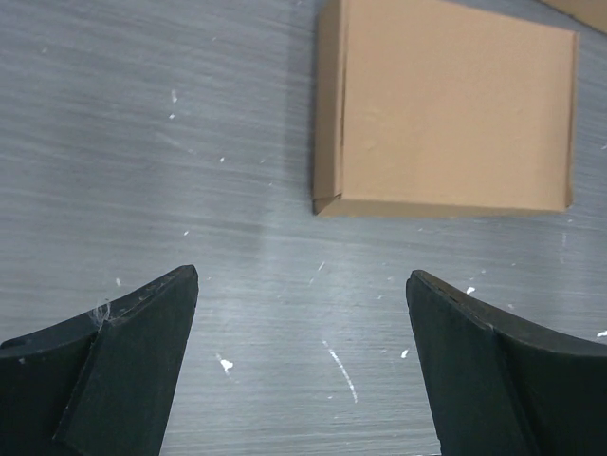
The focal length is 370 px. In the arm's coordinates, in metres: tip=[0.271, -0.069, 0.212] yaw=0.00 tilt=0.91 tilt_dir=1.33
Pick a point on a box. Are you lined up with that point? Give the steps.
Box: pixel (446, 100)
Going straight down, the gripper lands at: (235, 246)
Error right in the picture ≈ 0.178 m
Error up in the picture ≈ 0.133 m
Picture right, in the arm's axes = (cos(yaw), sin(yaw)) = (cos(0.00), sin(0.00)) = (1.000, 0.000)
Picture up, in the arm's axes = (-sin(yaw), cos(yaw)) = (0.000, 1.000)
Move = error right × picture right + error up × picture up = 0.178 × (1.000, 0.000) + 0.133 × (0.000, 1.000) = (0.178, 0.133) m
Goal = tip + move = (0.271, -0.069) + (0.178, 0.133) = (0.449, 0.064) m
Distance to move = √(0.178² + 0.133²) = 0.222 m
Lined up (within 0.02 m)? 0.222 ≥ 0.02, so no
